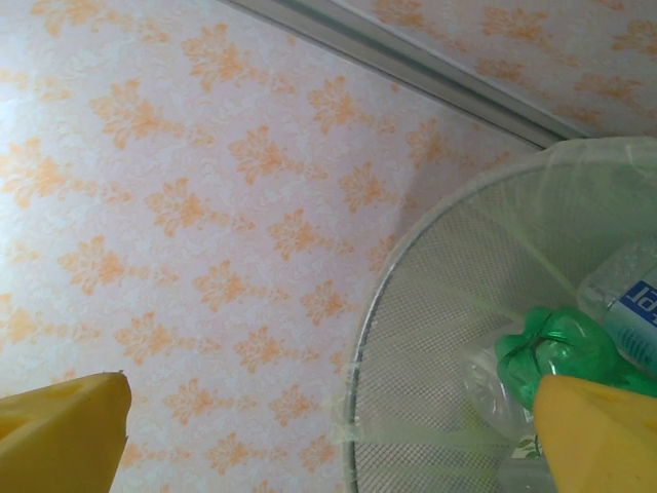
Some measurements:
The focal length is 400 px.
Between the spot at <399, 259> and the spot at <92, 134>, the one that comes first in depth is the spot at <399, 259>.
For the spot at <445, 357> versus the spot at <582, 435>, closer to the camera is the spot at <582, 435>.
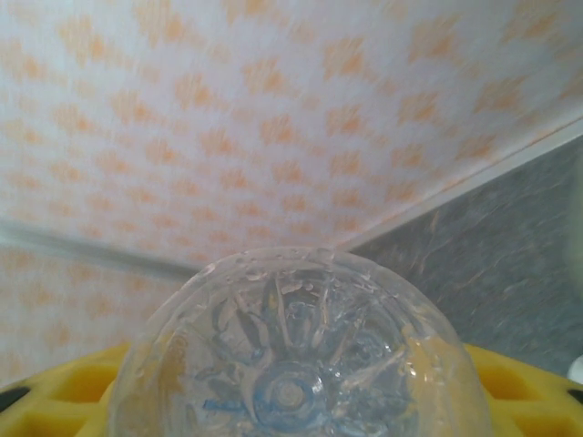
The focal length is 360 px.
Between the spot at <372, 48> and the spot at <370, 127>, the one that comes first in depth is the spot at <372, 48>.
